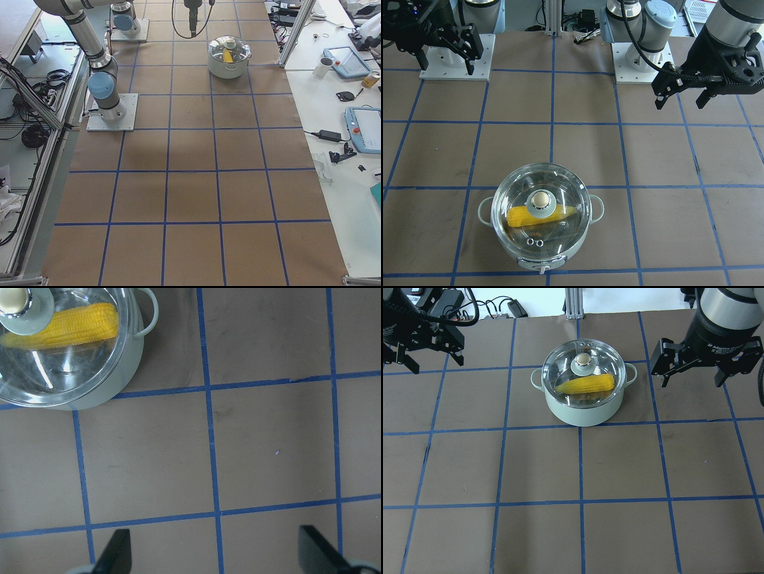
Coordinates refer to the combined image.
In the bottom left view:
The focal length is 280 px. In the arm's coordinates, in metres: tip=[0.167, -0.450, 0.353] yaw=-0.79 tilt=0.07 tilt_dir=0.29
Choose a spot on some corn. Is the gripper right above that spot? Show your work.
Corn: pixel (66, 326)
Where the gripper would land: (192, 456)
Gap right in the image ≈ -0.183 m
Gap up in the image ≈ 0.205 m
Image right, in the arm's axes = (cos(yaw), sin(yaw)) = (cos(-0.79), sin(-0.79)) = (0.704, -0.710)
Image up, in the arm's axes = (-sin(yaw), cos(yaw)) = (0.710, 0.704)
Move = gap right * image right + gap up * image up = -0.183 * (0.704, -0.710) + 0.205 * (0.710, 0.704) = (0.017, 0.274) m
Goal = tip + move = (0.167, -0.450) + (0.017, 0.274) = (0.184, -0.176) m
Distance to move = sqrt(0.017^2 + 0.274^2) = 0.275 m
Lined up (within 0.02 m)? 0.275 >= 0.02, so no
